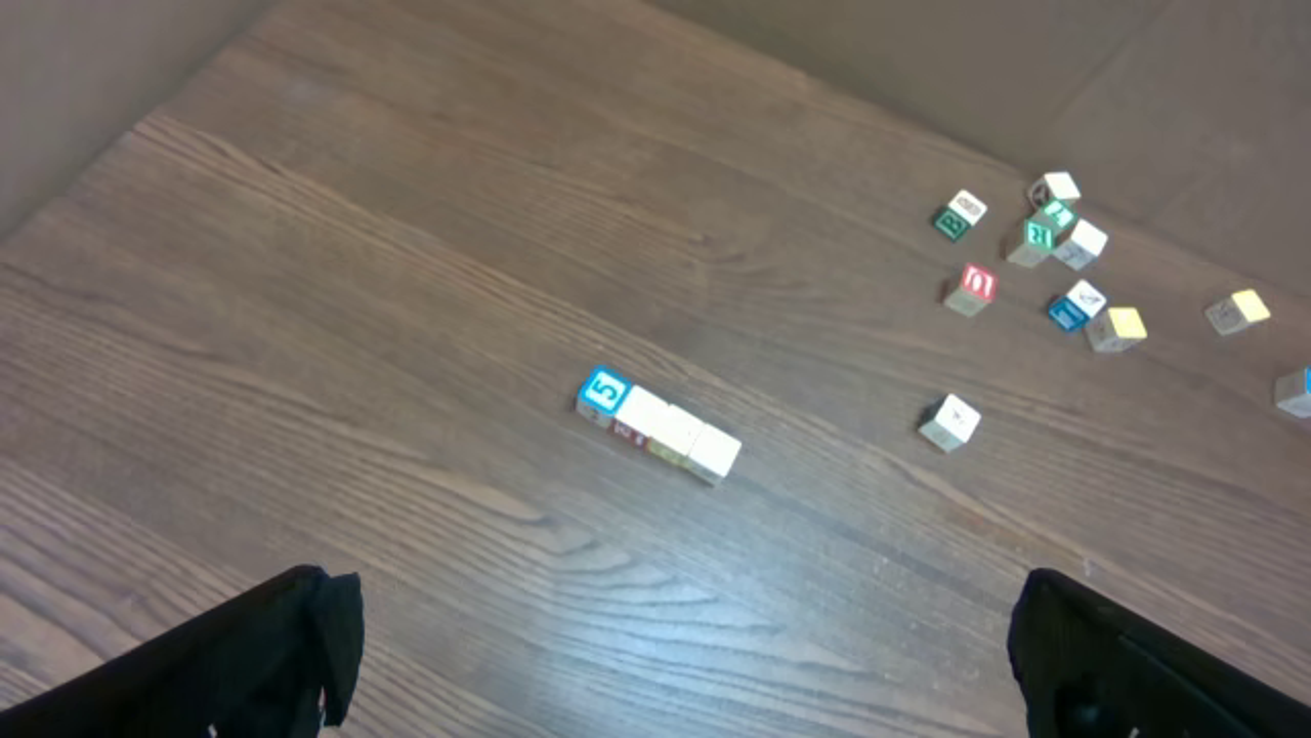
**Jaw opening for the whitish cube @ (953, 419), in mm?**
~39mm

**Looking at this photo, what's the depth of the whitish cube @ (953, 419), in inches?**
~20.8in

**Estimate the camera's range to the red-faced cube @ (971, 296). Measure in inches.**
~23.2in

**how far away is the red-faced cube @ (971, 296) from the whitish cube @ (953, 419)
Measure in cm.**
~12.8cm

